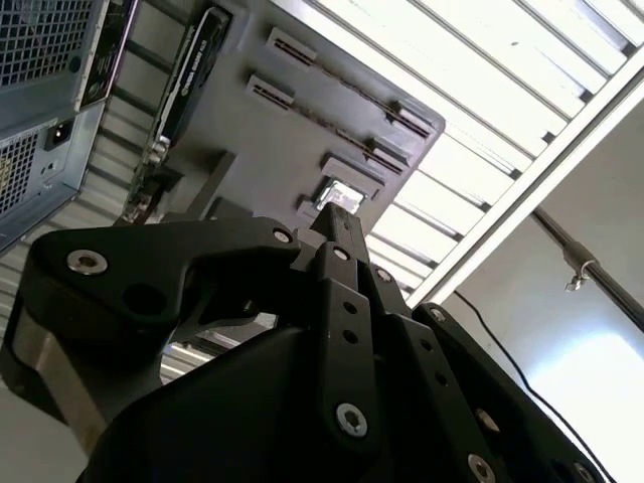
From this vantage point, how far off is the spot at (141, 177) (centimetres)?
28.3 cm
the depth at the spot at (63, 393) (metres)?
0.067 m
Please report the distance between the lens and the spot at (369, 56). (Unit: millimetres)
310 mm
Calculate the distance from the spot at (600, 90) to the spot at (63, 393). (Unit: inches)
15.9 in
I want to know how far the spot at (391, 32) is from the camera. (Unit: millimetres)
301 mm
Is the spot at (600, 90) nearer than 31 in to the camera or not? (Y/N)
Y
